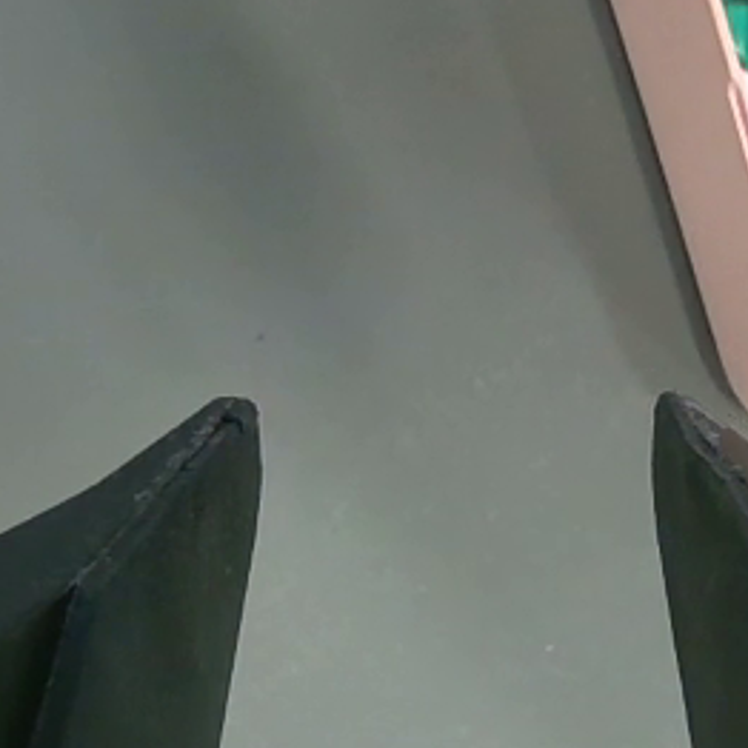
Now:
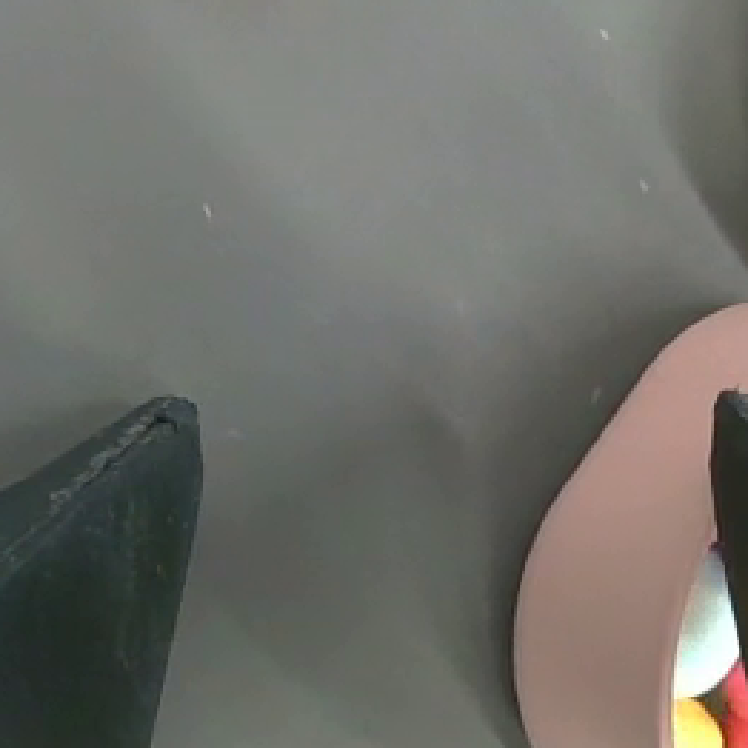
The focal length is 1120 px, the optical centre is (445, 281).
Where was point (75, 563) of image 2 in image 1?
on the gripper
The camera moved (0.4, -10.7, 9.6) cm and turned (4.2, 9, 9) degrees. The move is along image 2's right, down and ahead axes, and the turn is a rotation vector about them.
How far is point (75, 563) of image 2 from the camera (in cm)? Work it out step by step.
In image 1: it moves with the camera, so can't triangulate
Estimated depth ≈ 10.3 cm
